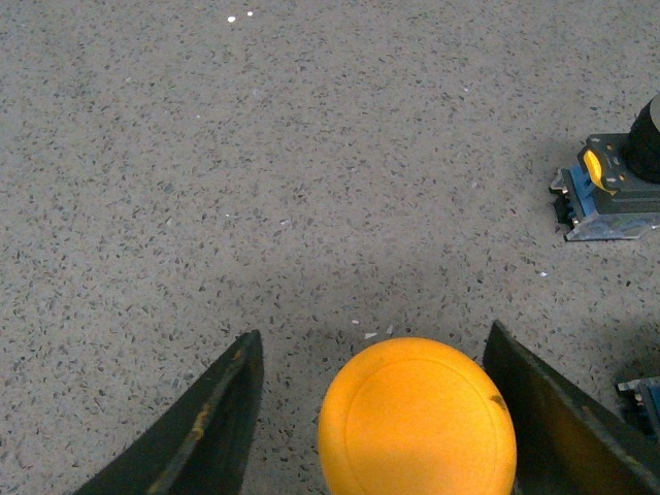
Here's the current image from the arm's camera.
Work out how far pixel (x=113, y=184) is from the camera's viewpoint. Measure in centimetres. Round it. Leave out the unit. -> 19
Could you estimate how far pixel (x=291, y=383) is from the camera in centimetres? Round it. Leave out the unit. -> 15
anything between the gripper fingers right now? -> Yes, a smooth, round orange object sits between the two black fingers, though I can't tell if they're touching it.
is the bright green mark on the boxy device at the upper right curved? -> Curved, but it's yellow, not green.
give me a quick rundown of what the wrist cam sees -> A grey speckled surface fills most of the view, with two dark ridged gripper fingers coming in from the bottom and a round orange object between them. At the upper right is a boxy black and blue device with a black knob-like part and a yellow mark. Part of another dark device shows at the lower right edge.
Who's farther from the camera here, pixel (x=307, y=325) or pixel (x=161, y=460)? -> pixel (x=307, y=325)
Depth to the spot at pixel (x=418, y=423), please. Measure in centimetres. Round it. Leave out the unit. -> 7
